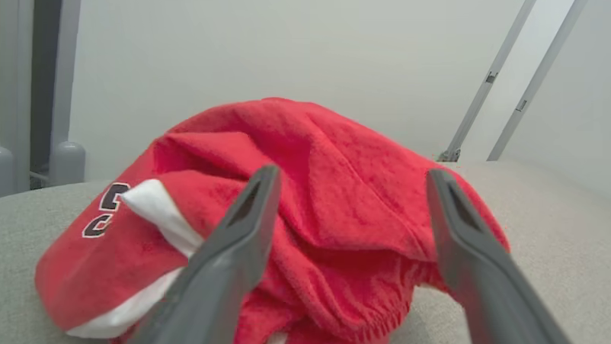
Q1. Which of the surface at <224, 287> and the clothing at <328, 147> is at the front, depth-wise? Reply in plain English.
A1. The closer one is the surface at <224, 287>.

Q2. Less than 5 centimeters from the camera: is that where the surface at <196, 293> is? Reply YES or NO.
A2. NO

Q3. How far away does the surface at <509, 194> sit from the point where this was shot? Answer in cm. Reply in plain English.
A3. Approximately 55.1 centimeters.

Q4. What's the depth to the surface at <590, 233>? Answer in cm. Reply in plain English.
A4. That's 50.5 centimeters.

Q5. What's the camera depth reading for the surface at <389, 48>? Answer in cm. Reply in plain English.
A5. Approximately 79.0 centimeters.

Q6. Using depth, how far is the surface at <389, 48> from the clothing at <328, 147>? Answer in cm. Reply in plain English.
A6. ~68.6 centimeters

